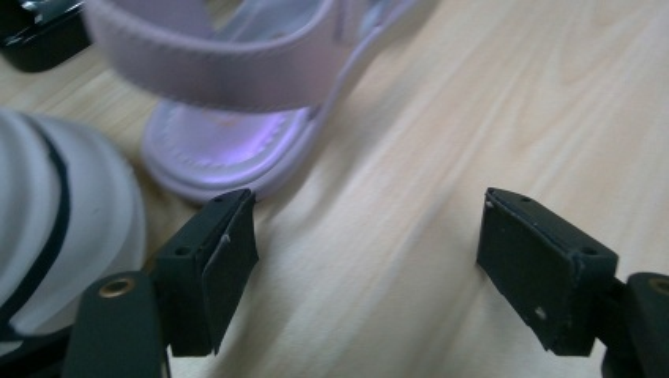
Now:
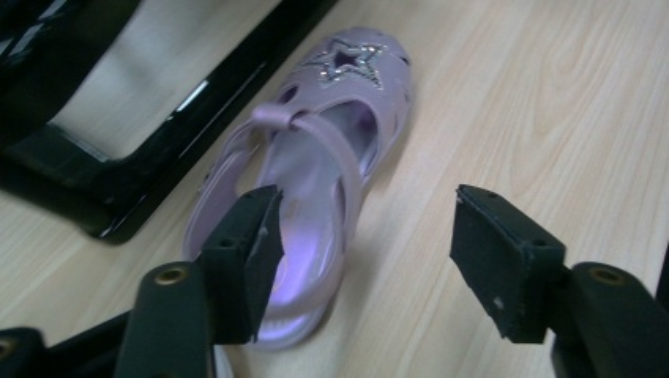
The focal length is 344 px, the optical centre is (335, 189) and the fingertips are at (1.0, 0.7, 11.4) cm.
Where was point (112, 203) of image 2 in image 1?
[33, 11]
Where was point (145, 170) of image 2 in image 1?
out of view
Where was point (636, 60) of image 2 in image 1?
out of view
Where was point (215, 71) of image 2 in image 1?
out of view
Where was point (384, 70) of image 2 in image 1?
out of view
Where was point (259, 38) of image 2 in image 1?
out of view
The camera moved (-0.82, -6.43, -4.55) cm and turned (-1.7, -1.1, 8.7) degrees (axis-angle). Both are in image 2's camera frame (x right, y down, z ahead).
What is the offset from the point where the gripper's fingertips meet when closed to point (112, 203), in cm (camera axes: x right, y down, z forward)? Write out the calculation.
Match in image 1: (33, 11)
Lens distortion: small
With the camera's turn undone = (33, 11) rotated by (1.7, 1.1, -8.7) degrees = (17, 49)
Disparity in y = 49 - 203 = -154 px
Pixels from centre = 49 - 189 = -140 px
Depth = (focal length * move down - pixels from centre * move ahead) / disparity = (344 * (-6.43) - (-140) * (-4.55)) / (-154) = (-2211.92 - 637) / (-154) = -2848.92 / (-154) = 18.5 cm
Right of the camera = (x - centre x) * depth / focal length = (112 - 335) * 18.5 / 344 = -12.0 cm
Down from the camera = (y - centre y) * depth / focal length = (203 - 189) * 18.5 / 344 = 0.8 cm
Offset = (right, down, depth) - fingertips = (-12.0, 0.8, 18.5) - (1.0, 0.7, 11.4) = (-13.0, 0.1, 7.1) cm
Is that point where the fingertips would close? no
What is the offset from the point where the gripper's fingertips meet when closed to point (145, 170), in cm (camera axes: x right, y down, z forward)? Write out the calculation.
Match in image 1: out of view, so can't triangulate
Depth by eye: about 19.1 cm
Right of the camera = (x - centre x) * depth / focal length = (145 - 335) * 19.1 / 344 = -10.5 cm
Down from the camera = (y - centre y) * depth / focal length = (170 - 189) * 19.1 / 344 = -1.1 cm
Offset = (right, down, depth) - fingertips = (-10.5, -1.1, 19.1) - (1.0, 0.7, 11.4) = (-11.5, -1.8, 7.7) cm
Is that point where the fingertips would close? no
